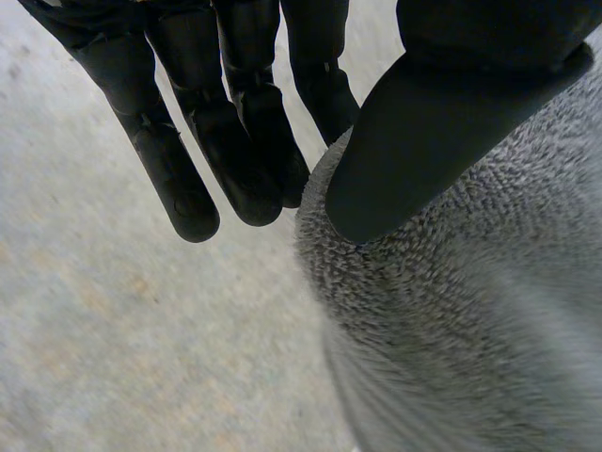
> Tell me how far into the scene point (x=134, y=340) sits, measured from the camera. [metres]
Estimated at 0.527 m.
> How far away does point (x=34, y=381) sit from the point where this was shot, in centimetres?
Maybe 48.9 cm.
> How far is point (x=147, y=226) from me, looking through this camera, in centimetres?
56.0 cm.
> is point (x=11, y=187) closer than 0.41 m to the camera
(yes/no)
No
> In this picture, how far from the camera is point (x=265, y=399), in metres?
Somewhere near 0.556 m.
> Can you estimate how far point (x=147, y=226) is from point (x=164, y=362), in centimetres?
Around 20.2 cm.
